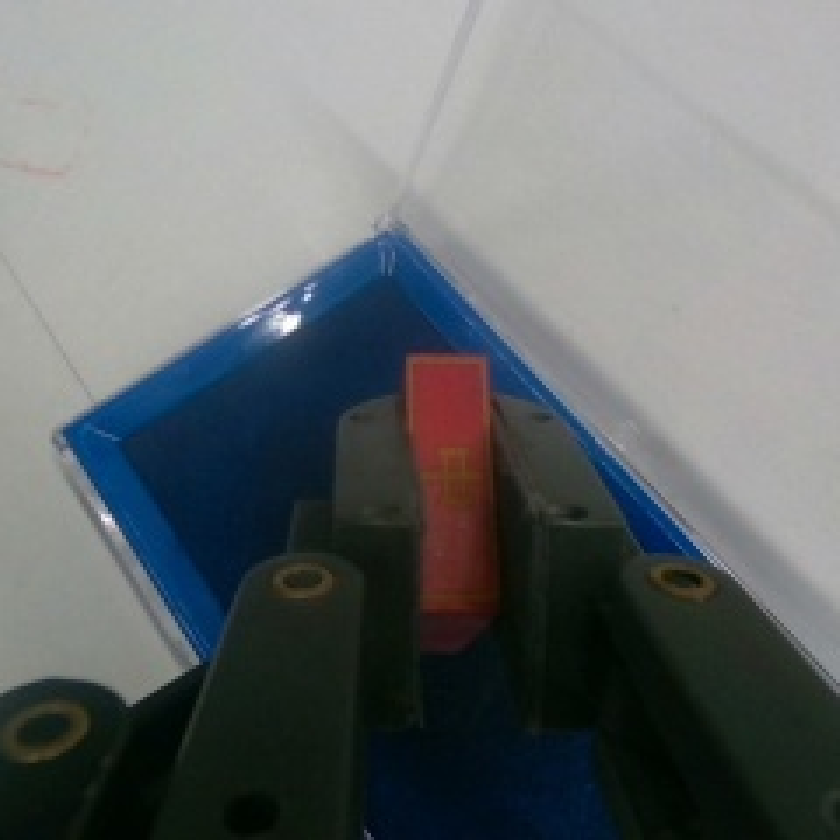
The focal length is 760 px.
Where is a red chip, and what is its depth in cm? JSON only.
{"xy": [449, 502], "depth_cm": 9.3}
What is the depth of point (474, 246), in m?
0.185
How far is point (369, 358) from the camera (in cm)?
15.5
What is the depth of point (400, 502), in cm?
8.2
